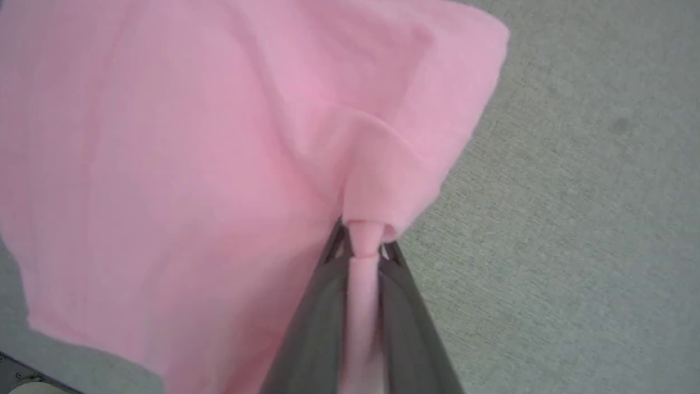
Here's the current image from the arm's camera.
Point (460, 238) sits 0.137 m from the camera.
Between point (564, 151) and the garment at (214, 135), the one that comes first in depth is the garment at (214, 135).
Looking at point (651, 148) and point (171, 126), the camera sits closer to point (171, 126).
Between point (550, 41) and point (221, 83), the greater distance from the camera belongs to point (550, 41).
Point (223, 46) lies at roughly 0.120 m from the camera.
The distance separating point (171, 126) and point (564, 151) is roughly 0.192 m.
